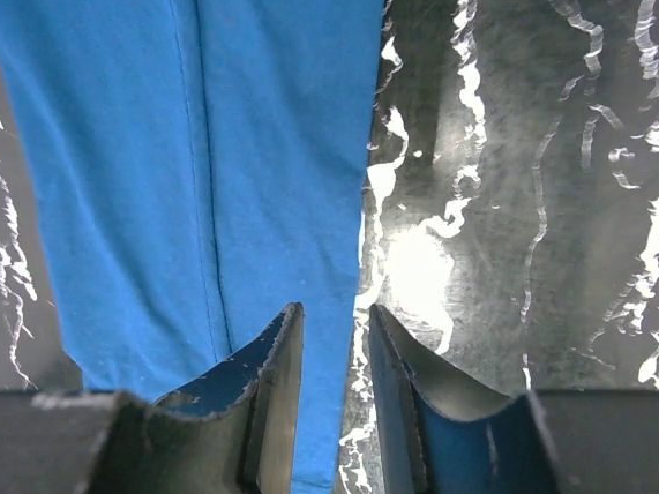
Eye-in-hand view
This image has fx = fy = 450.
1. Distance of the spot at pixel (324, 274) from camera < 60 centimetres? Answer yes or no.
yes
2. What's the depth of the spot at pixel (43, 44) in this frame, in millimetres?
237 millimetres
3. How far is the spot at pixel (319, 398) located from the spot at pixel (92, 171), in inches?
7.6 inches
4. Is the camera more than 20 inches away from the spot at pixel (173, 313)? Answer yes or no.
no
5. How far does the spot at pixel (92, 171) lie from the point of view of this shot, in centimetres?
25.7 centimetres
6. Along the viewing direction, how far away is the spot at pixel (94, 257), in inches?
11.0 inches
